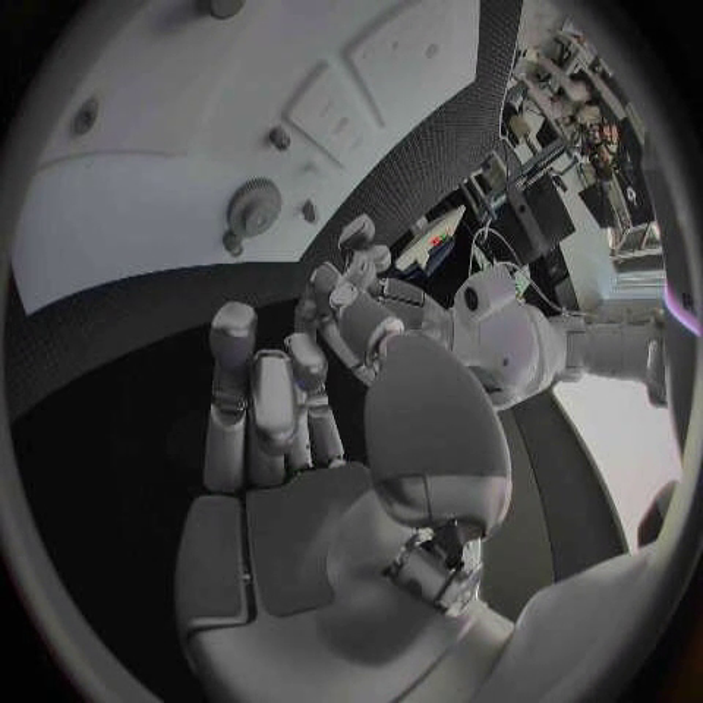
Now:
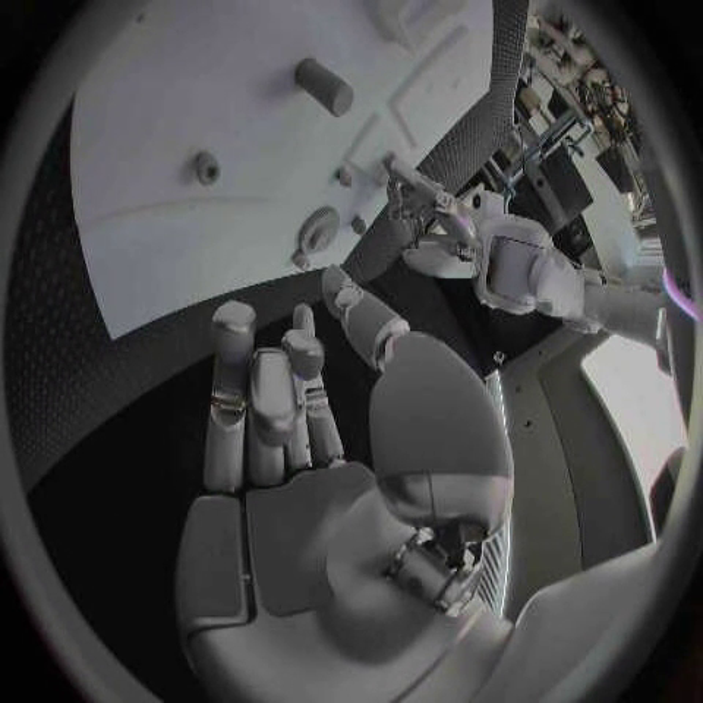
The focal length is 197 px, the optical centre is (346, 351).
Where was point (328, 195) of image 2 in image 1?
[262, 161]
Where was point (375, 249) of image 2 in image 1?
[339, 250]
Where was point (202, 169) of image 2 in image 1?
moved
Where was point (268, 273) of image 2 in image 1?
[194, 255]
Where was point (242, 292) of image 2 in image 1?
[164, 276]
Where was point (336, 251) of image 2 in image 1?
[285, 241]
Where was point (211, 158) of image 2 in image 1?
moved
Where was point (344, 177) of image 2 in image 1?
[282, 140]
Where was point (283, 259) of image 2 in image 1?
[212, 241]
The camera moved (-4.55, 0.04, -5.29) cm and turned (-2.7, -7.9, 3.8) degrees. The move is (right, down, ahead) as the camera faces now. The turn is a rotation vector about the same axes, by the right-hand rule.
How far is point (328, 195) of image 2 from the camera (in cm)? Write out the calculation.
Same point in image 1: (262, 161)
Lens distortion: too large to triangulate
Depth: about 20.0 cm
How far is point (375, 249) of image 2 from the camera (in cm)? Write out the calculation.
Same point in image 1: (339, 250)
Lens distortion: too large to triangulate
Depth: about 47.7 cm
